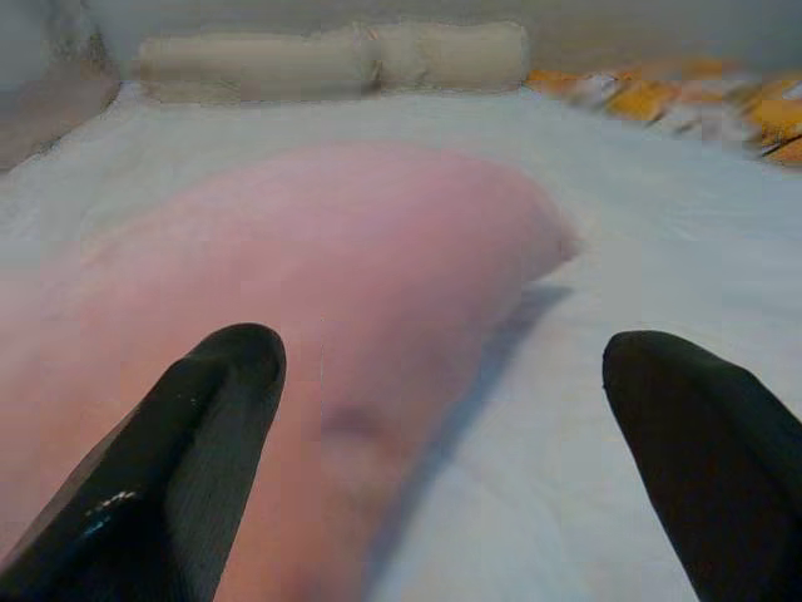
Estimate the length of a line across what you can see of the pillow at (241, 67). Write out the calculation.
True span ≈ 49.2 cm
Edge pixels: (138, 73), (376, 60)
Apparent span = sqrt((376 - 138)^2 + (73 - 60)^2) = 238 px
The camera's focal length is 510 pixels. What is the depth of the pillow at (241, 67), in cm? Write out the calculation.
Distance from the camera = focal length * true span / apparent span = 510 * 49.2 / 238 = 105.4 cm
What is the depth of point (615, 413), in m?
0.104
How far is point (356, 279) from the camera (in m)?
0.236
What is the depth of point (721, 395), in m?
0.072
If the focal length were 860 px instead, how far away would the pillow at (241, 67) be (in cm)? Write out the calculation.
Distance from the camera = focal length * true span / apparent span = 860 * 49.2 / 238 = 177.8 cm
